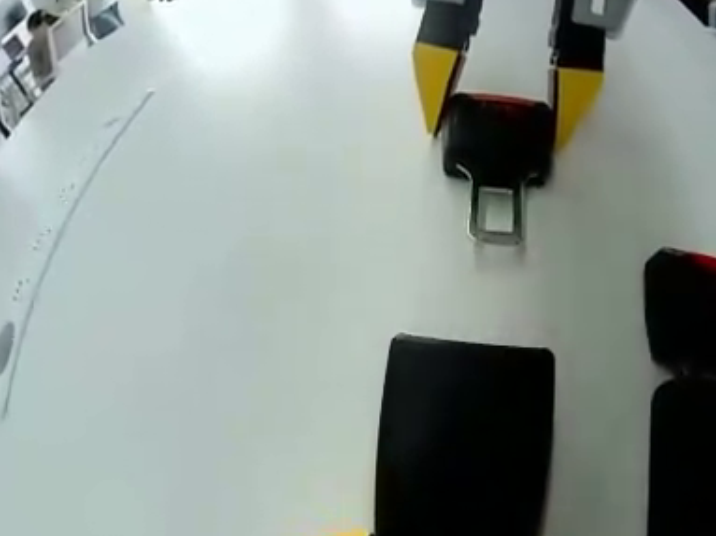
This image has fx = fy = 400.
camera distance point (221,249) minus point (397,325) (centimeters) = 4
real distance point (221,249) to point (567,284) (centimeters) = 16
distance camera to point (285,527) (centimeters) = 12
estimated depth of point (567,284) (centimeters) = 14
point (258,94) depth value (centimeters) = 26
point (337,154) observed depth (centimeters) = 20
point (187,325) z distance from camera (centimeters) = 17
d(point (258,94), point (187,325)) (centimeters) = 17
